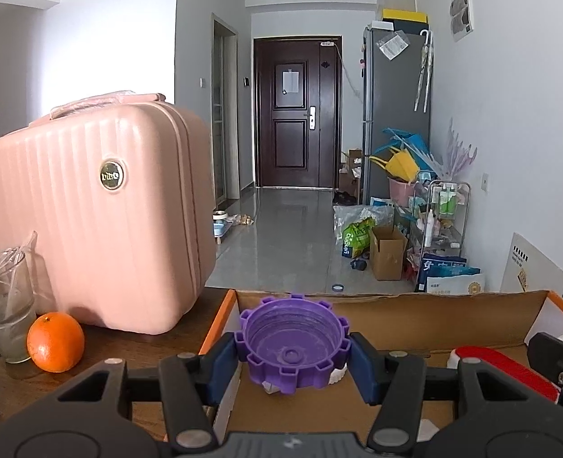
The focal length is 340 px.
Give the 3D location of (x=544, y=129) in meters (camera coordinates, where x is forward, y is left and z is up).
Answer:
(0.908, -0.944, 0.389)

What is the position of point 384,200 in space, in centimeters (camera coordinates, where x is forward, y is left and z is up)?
(266.0, -83.5, 24.2)

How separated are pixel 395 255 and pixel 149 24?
250.8 cm

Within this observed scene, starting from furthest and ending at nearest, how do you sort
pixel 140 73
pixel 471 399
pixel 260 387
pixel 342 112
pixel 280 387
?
1. pixel 342 112
2. pixel 140 73
3. pixel 260 387
4. pixel 280 387
5. pixel 471 399

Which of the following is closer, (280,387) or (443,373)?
(443,373)

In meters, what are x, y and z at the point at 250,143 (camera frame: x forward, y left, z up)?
(4.387, 0.419, 1.139)

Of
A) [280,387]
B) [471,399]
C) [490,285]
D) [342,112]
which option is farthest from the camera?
[342,112]

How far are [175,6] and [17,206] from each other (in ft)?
8.348

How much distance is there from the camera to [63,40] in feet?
7.484

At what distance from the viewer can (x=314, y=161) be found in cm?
449.7

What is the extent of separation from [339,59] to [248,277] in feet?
10.681

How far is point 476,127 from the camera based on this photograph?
157.2cm

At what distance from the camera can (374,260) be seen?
85.16 inches

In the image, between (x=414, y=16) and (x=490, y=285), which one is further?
(x=414, y=16)

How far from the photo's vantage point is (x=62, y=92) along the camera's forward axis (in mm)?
2442

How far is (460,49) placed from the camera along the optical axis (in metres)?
1.691

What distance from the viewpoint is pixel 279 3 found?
11.941ft

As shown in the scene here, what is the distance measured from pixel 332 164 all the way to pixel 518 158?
11.143 ft

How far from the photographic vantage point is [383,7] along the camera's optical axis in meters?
2.934

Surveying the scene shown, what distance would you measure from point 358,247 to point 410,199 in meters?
0.499

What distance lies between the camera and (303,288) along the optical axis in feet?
6.730

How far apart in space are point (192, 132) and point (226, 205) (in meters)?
3.433

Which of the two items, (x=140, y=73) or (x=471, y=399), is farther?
(x=140, y=73)
